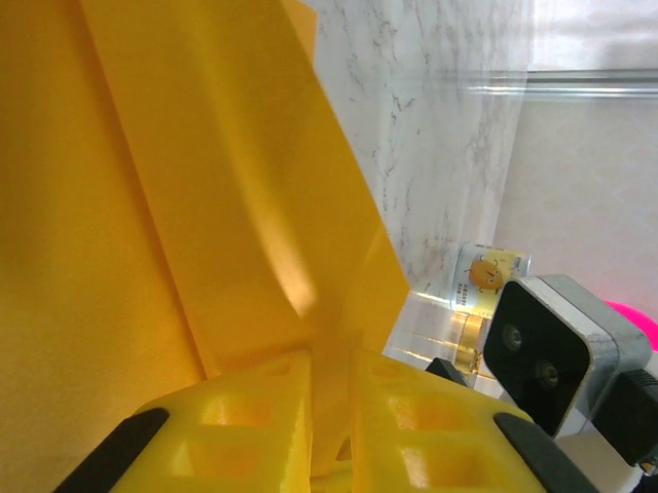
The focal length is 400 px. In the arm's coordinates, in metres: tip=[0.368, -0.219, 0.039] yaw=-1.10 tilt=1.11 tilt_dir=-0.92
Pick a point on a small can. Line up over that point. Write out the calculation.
Small can: pixel (483, 269)
Spot straight below the gripper: (331, 370)
Offset right in the image ≈ 0.311 m
Offset up in the image ≈ -0.093 m (as if seen from straight overhead; perspective puts the point's pixel above the landing spot)
Image right, in the arm's axes = (cos(yaw), sin(yaw)) = (cos(-1.10), sin(-1.10)) = (0.454, -0.891)
Image up, in the arm's axes = (-sin(yaw), cos(yaw)) = (0.891, 0.454)
Move = offset right * image right + offset up * image up = 0.311 * (0.454, -0.891) + (-0.093) * (0.891, 0.454) = (0.058, -0.319) m
Target = tip + move = (0.368, -0.219) + (0.058, -0.319) = (0.426, -0.538) m
Distance to move = sqrt(0.058^2 + (-0.319)^2) = 0.324 m
Lined up already (within 0.02 m)? 0.324 >= 0.02, so no
